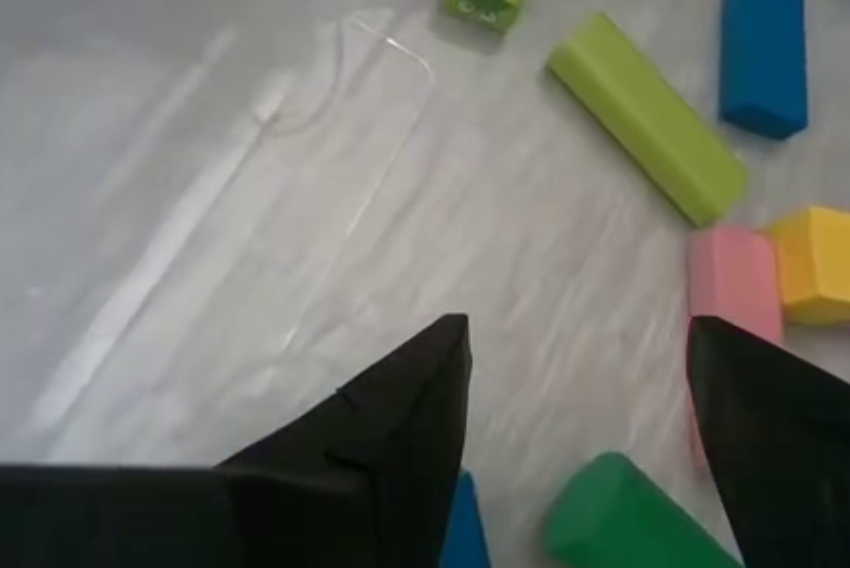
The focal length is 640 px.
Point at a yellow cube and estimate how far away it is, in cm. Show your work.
Location: (827, 240)
Opposite edges: (820, 208), (841, 321)
Size in pixels = sqrt((841 - 820)**2 + (321 - 208)**2) = 115 px
True size ~ 3.6 cm
Depth = focal length * true size / size in pixels = 640 * 3.6 / 115 = 20.0 cm
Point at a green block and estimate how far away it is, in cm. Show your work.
Location: (599, 62)
Opposite edges: (571, 34), (730, 205)
Size in pixels = sqrt((730 - 571)**2 + (205 - 34)**2) = 233 px
True size ~ 7.5 cm
Depth = focal length * true size / size in pixels = 640 * 7.5 / 233 = 20.6 cm
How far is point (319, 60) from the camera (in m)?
0.188
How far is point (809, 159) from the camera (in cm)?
24.8
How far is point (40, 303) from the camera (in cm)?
14.6
